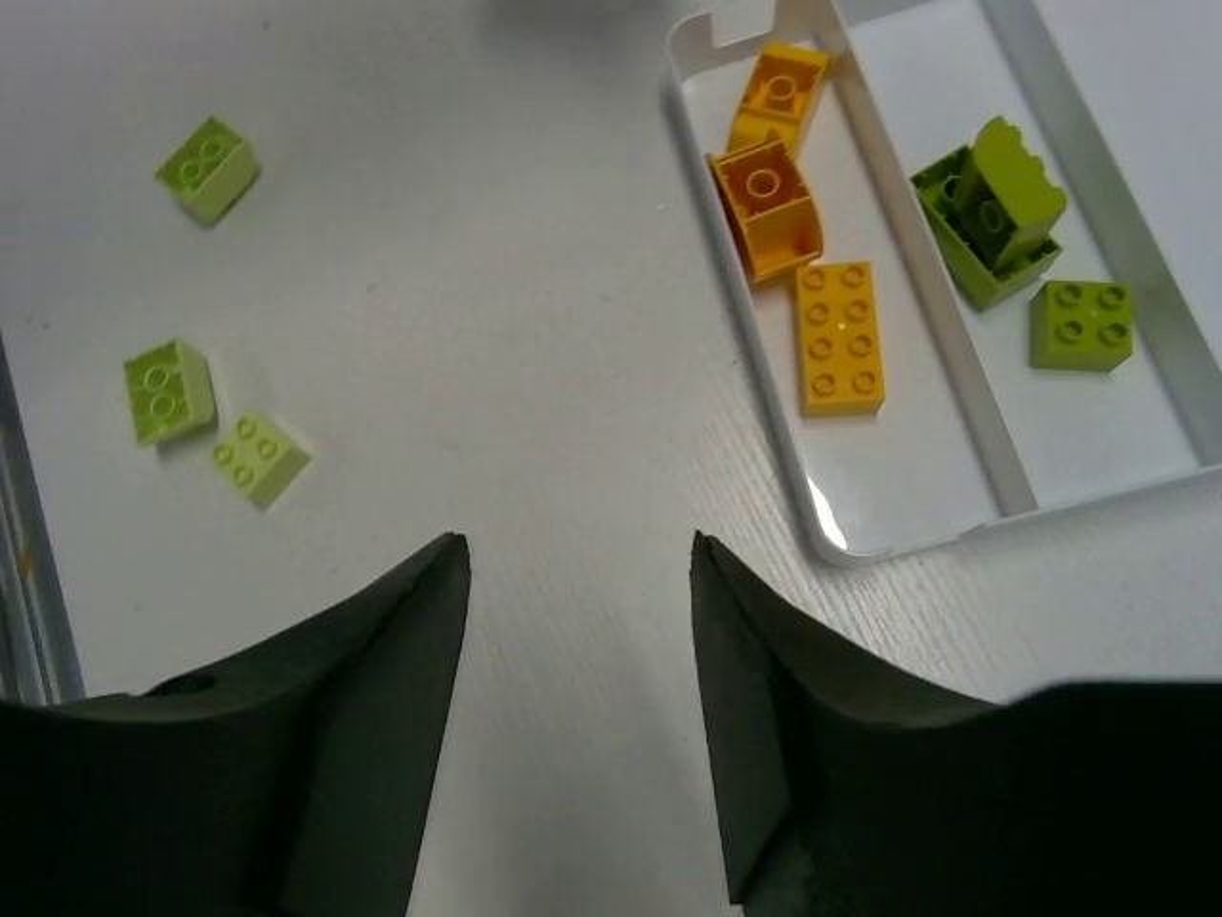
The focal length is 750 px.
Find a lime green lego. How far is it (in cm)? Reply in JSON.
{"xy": [210, 172], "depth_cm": 40.0}
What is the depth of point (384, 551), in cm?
34.4
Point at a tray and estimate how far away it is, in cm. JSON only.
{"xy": [982, 440], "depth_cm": 31.0}
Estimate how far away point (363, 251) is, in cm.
38.8
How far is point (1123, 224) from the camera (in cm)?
30.9
